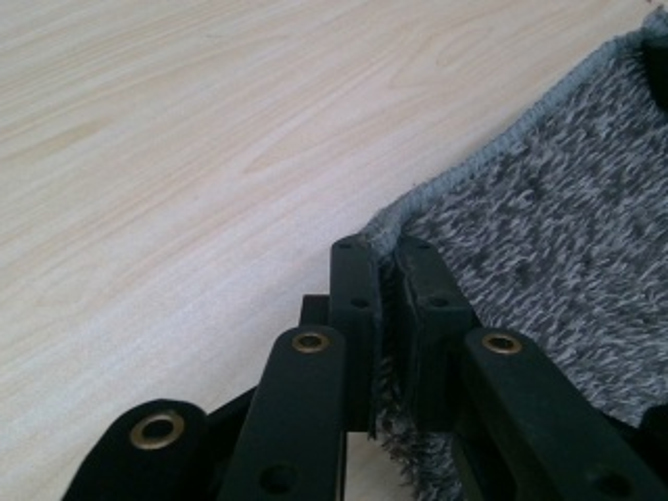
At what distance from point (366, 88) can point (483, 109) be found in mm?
51

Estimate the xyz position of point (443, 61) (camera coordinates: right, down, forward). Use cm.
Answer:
(4.9, -8.5, 20.3)

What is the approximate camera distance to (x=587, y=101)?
0.373ft

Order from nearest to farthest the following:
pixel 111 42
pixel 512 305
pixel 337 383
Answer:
pixel 337 383
pixel 512 305
pixel 111 42

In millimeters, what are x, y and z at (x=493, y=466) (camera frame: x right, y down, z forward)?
(23, 32, 66)

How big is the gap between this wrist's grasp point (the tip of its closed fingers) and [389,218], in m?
0.020

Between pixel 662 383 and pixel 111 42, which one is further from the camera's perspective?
pixel 111 42

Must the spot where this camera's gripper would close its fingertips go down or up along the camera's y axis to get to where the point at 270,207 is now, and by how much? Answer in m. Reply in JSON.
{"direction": "up", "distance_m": 0.024}

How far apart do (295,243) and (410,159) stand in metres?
0.058

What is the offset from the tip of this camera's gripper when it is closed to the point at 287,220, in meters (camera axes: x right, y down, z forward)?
(-0.029, -0.019, 0.056)

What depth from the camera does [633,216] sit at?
0.417 ft

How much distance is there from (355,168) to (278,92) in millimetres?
51

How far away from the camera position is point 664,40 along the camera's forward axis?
10.9 cm

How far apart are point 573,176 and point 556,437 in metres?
0.084

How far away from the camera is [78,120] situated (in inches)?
7.45

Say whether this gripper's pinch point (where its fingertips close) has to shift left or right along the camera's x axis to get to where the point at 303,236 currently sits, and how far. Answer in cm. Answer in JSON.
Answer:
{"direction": "left", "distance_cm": 2.3}

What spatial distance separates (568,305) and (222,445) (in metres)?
0.102

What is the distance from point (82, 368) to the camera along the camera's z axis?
146 millimetres

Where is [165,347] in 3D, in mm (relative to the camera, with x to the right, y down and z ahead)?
(-55, 32, 149)

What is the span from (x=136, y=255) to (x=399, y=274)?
11.1 cm

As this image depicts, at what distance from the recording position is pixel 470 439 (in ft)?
0.237

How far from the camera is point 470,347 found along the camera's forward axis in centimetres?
6.9

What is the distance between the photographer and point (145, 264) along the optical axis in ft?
0.530

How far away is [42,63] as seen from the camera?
7.99 inches

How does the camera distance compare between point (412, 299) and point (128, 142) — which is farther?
point (128, 142)

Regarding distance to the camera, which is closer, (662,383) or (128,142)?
(662,383)

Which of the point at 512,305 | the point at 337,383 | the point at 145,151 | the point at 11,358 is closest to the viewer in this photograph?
the point at 337,383
